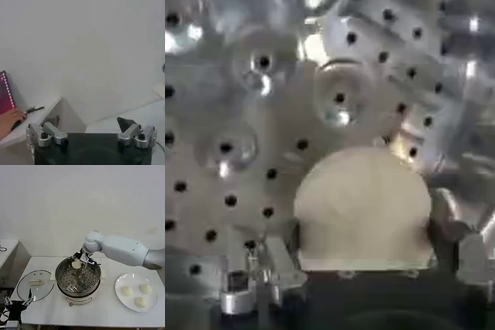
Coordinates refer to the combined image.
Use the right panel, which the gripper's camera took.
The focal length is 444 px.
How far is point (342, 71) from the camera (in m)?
0.261
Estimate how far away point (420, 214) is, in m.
0.210
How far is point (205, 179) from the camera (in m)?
0.245
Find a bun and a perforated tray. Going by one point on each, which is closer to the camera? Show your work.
Bun: pixel (361, 211), depth ≈ 20.5 cm
Perforated tray: pixel (185, 102), depth ≈ 23.0 cm
Compare the depths: 20.5 < 23.0
Answer: bun
